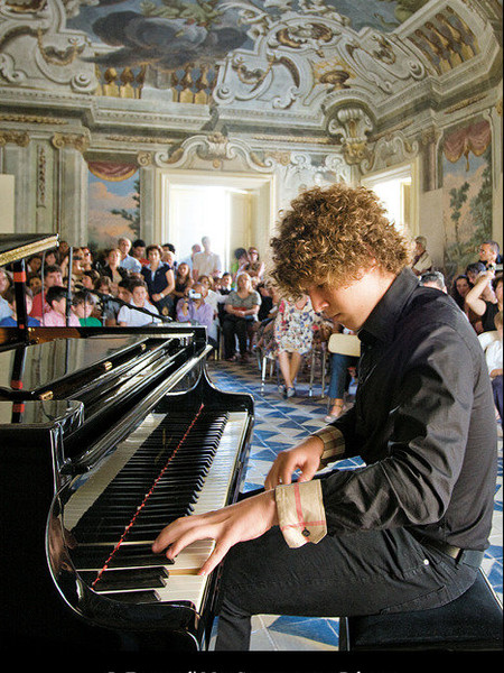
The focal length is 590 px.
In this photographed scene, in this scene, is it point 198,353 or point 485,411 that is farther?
point 198,353

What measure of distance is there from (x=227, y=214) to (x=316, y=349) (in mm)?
6646

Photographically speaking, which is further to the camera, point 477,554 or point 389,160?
point 389,160

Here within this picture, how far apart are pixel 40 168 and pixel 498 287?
10235mm

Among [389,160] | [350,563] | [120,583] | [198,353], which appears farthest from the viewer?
[389,160]

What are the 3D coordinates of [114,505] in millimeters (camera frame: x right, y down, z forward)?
(-282, 346, 1222)

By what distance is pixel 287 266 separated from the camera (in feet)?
3.86

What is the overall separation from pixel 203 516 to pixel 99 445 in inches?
8.5

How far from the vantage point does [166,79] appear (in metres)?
11.2

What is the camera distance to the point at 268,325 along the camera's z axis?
6.75 meters

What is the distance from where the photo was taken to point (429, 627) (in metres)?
1.12

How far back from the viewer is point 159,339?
7.81ft

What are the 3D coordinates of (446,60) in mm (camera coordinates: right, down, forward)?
(2909, -4133, 8906)

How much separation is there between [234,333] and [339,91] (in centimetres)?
565

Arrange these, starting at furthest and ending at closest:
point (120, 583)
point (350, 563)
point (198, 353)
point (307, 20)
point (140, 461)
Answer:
point (307, 20) > point (198, 353) > point (140, 461) > point (350, 563) > point (120, 583)

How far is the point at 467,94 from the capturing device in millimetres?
9094

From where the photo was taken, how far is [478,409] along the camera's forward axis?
3.58ft

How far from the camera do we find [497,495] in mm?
3074

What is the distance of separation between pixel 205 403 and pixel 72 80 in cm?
1018

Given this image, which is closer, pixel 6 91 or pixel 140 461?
pixel 140 461

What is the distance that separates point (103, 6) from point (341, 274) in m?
9.99

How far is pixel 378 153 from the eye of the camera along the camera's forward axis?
11570 millimetres

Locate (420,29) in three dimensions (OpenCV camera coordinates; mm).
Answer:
(2333, -4240, 8234)
